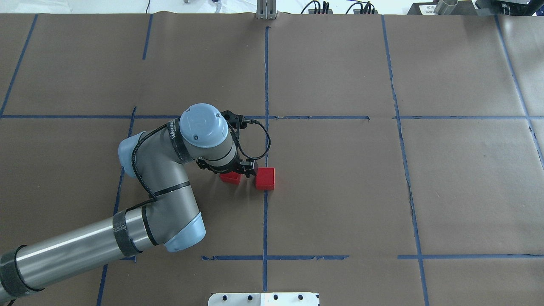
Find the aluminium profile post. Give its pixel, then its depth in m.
(266, 9), 0.992 m
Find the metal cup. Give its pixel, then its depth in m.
(443, 7), 1.075 m
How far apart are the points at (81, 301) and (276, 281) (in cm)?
46.8
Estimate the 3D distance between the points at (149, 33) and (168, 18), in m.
0.087
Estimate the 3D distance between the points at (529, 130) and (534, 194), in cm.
19.8
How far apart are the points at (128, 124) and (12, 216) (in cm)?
37.5
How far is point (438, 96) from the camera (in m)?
0.931
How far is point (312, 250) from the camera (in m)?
0.762
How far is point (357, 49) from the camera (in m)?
0.986
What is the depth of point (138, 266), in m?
0.744
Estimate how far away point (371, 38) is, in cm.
100.8
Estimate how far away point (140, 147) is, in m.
0.512
